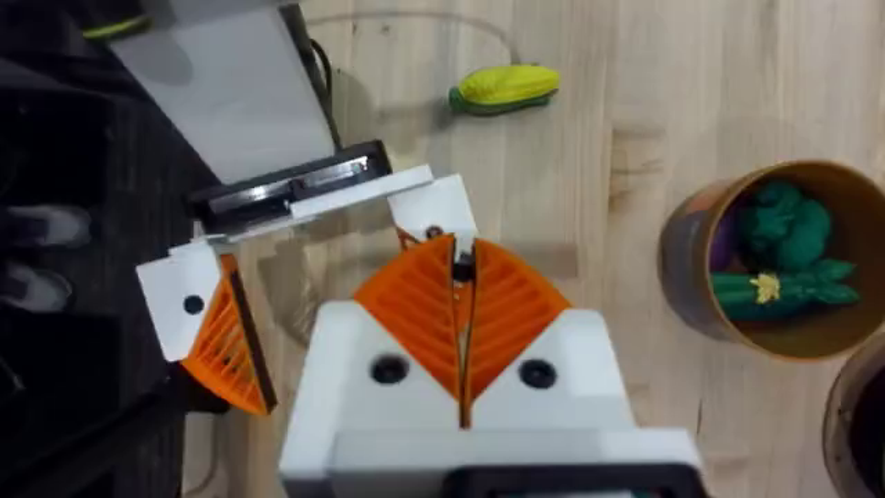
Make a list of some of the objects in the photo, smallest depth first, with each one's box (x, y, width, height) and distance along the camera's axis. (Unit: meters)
- brown round container: [660, 160, 225, 200]; 0.365 m
- green toy asparagus: [711, 259, 149, 62]; 0.383 m
- purple toy vegetable: [709, 203, 28, 68]; 0.398 m
- yellow toy corn: [448, 65, 112, 51]; 0.413 m
- brown round container: [823, 335, 62, 163]; 0.439 m

